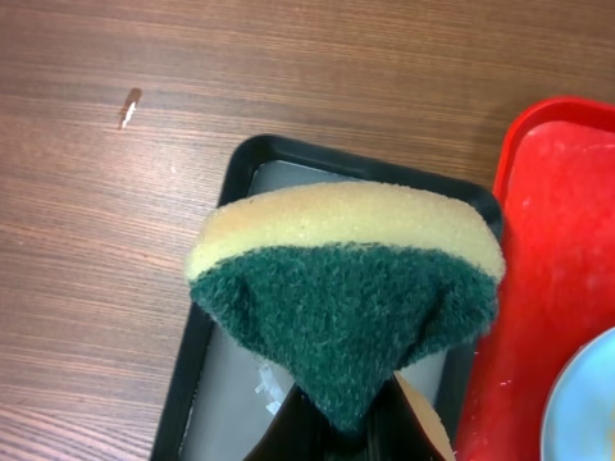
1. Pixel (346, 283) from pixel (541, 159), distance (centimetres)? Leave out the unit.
29.8
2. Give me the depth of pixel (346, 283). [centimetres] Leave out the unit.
6.0
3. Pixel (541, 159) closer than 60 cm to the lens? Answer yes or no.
Yes.
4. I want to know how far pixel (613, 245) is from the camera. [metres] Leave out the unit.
0.285
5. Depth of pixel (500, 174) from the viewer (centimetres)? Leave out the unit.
28.8
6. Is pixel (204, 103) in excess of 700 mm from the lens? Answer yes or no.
No.
